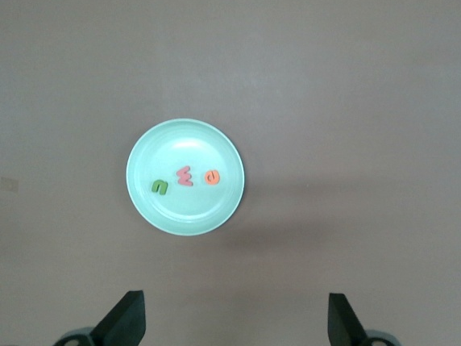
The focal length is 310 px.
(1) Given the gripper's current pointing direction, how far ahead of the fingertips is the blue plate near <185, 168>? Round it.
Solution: ~15 inches
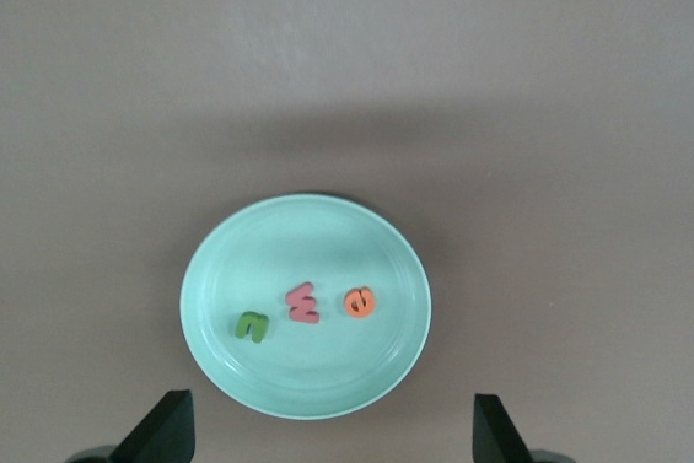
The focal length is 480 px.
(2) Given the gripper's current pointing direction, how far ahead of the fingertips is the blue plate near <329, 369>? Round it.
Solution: ~10 inches
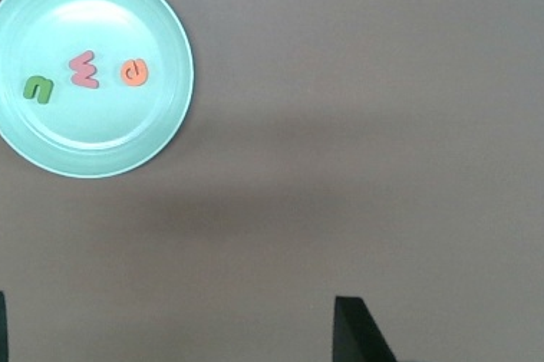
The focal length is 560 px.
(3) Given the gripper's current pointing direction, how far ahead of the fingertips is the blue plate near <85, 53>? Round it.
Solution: ~15 inches
